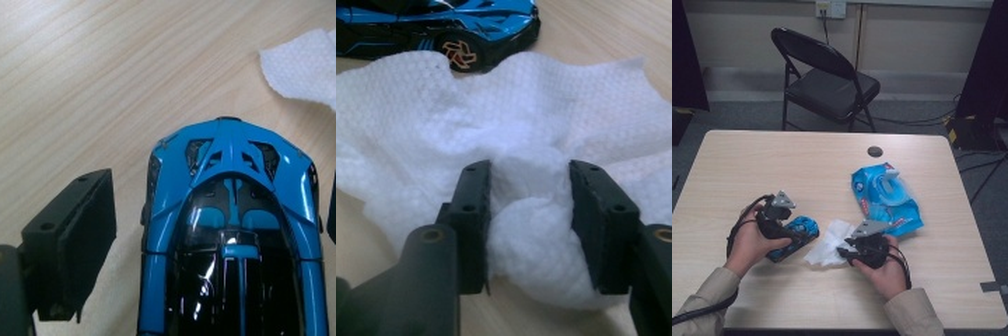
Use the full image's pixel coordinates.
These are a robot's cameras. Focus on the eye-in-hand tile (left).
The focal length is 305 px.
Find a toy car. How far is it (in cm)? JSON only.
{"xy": [231, 231], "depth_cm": 10.3}
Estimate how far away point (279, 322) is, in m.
0.09
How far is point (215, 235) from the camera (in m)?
0.10
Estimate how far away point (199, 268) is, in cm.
9.5
